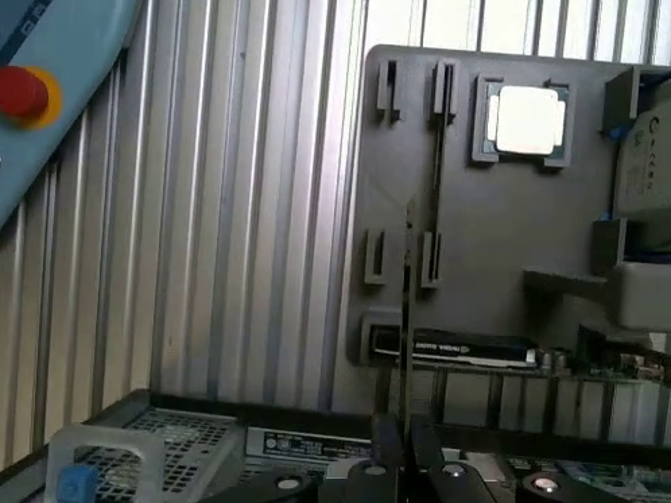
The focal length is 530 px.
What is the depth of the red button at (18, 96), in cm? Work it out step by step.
Real size ≈ 2.9 cm
Edges: (18, 66), (18, 117)
Size in pixels = 117 − 66 = 51 px
Distance = focal length × real size ÷ size in pixels = 530 × 2.9 ÷ 51 = 30.1 cm
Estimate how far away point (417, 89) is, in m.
0.35
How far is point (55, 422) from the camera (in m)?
0.36
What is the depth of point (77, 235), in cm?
36.3
